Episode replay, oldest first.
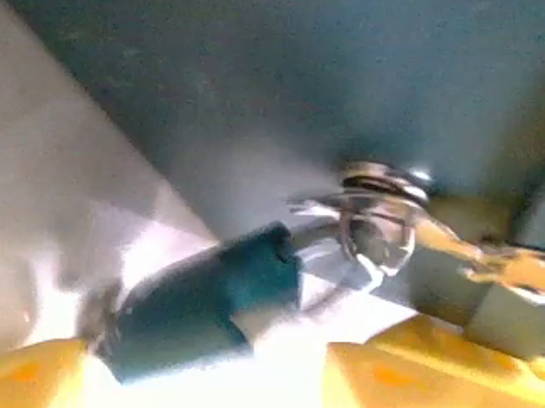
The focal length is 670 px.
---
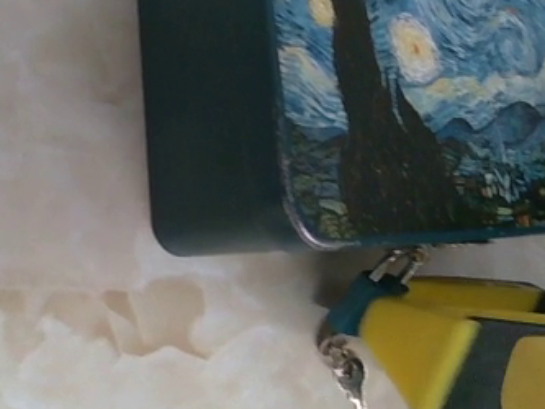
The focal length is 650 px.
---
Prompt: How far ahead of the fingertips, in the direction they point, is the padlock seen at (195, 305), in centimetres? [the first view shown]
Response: 0.8 centimeters

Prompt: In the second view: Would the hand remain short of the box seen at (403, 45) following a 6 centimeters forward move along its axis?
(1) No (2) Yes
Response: (2)

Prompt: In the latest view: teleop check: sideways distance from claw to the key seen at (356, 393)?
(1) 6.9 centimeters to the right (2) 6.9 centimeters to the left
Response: (1)

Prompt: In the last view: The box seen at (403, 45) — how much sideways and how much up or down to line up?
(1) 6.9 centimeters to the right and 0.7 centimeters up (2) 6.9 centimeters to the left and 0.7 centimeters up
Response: (1)

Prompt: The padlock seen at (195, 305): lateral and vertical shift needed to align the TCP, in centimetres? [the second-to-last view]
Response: 0.1 centimeters to the left and 0.6 centimeters up

